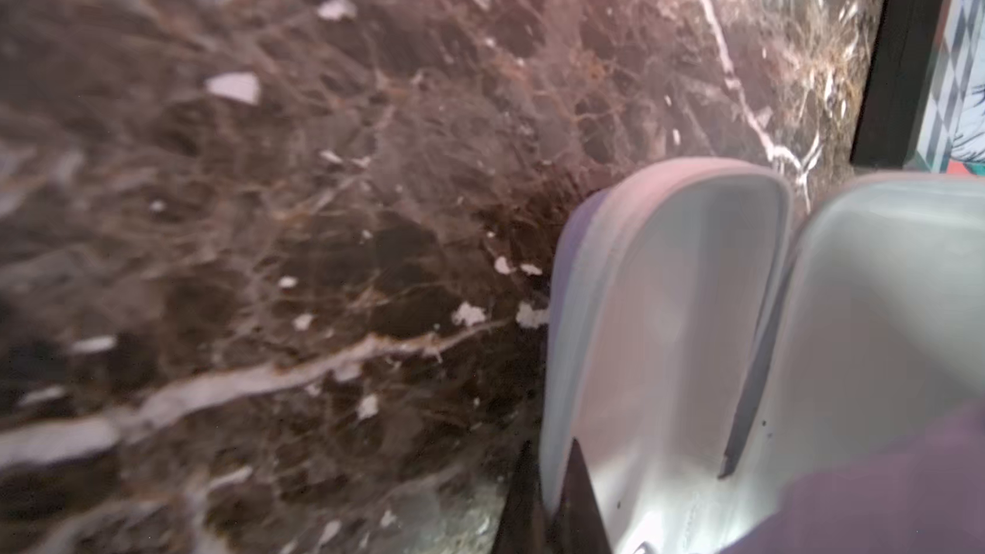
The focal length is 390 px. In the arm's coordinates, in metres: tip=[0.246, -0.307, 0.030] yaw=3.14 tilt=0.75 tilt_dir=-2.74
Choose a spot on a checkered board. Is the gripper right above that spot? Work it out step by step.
Checkered board: at (954, 49)
Where the gripper would land: (506, 425)
Gap right in the image ≈ 0.342 m
Gap up in the image ≈ 0.128 m
Image right, in the arm's axes = (cos(yaw), sin(yaw)) = (cos(3.14), sin(3.14)) = (-1.000, 0.002)
Image up, in the arm's axes = (-sin(yaw), cos(yaw)) = (-0.002, -1.000)
Move = gap right × image right + gap up × image up = 0.342 × (-1.000, 0.002) + 0.128 × (-0.002, -1.000) = (-0.342, -0.127) m
Target = tip + move = (0.246, -0.307) + (-0.342, -0.127) = (-0.096, -0.434) m
Distance to move = √((-0.342)² + (-0.127)²) = 0.365 m
Lined up (within 0.02 m)? 0.365 ≥ 0.02, so no
